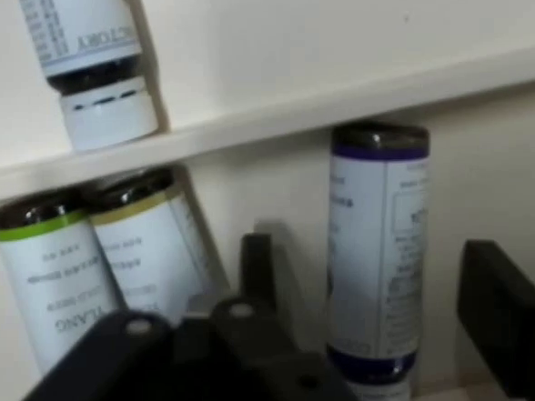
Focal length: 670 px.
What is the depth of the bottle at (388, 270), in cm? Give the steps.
Actual size ≈ 2.4 cm
Opposite edges: (327, 268), (423, 272)
Size in the image = √((423 − 327)² + (272 − 268)²) = 96 px
Depth = focal length × actual size / size in the image = 670 × 2.4 / 96 = 16.8 cm
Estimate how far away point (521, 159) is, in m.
0.179
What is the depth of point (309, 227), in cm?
18.4
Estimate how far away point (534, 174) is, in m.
0.180
